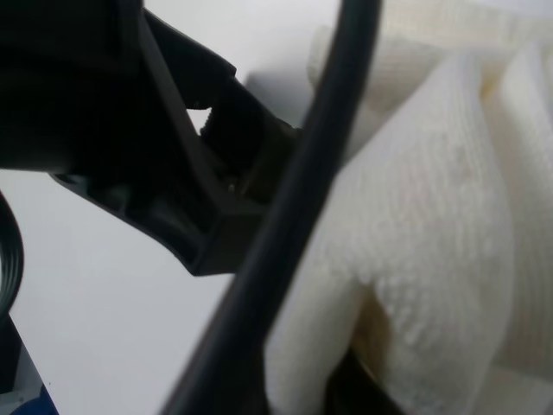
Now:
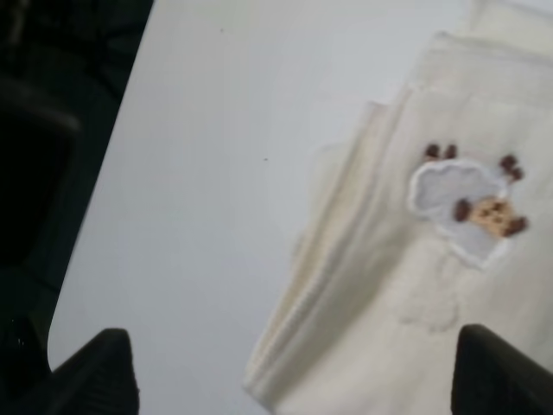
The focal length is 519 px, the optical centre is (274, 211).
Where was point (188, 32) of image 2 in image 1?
out of view
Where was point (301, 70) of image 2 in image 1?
out of view
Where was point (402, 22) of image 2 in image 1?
out of view
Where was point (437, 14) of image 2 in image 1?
out of view
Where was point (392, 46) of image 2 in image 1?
out of view
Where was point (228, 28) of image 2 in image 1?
out of view
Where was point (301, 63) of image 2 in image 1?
out of view
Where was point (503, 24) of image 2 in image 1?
out of view
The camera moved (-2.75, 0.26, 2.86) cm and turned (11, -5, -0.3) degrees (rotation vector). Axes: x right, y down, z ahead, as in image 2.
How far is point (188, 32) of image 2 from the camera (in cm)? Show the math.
Same point in image 1: out of view, so can't triangulate
Estimated depth ≈ 35.1 cm
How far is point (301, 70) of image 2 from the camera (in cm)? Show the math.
Same point in image 1: out of view, so can't triangulate
Estimated depth ≈ 25.9 cm
